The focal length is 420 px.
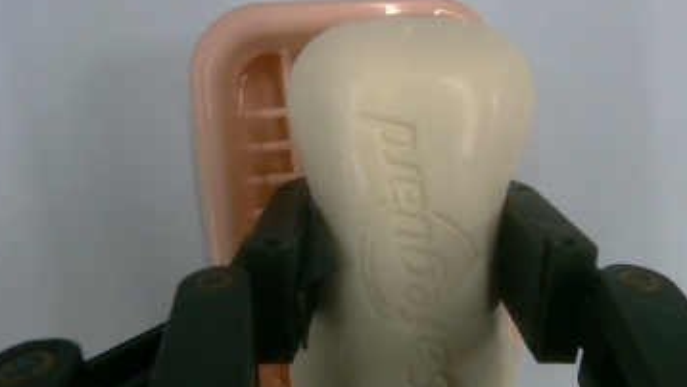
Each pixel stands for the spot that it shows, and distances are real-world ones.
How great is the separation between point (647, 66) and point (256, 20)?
0.481 ft

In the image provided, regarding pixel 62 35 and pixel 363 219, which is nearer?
pixel 363 219

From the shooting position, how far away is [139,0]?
0.425 ft

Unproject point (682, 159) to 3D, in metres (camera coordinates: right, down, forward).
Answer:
(0.136, -0.013, 0.160)

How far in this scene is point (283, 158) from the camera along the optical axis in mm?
120

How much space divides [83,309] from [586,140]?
0.187m

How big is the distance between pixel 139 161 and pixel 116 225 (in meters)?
0.022

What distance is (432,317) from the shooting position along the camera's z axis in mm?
80

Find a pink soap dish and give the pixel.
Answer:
(229, 94)

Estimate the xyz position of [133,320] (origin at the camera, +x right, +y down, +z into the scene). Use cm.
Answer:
(-6.9, 4.2, 14.2)

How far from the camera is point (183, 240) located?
0.141 metres

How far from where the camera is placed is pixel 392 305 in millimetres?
80

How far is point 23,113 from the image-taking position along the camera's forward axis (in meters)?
0.130

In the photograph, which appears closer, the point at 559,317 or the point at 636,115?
the point at 559,317

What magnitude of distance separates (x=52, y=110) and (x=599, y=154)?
19.0 centimetres

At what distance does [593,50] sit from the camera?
150 mm

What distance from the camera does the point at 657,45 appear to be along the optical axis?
0.153m
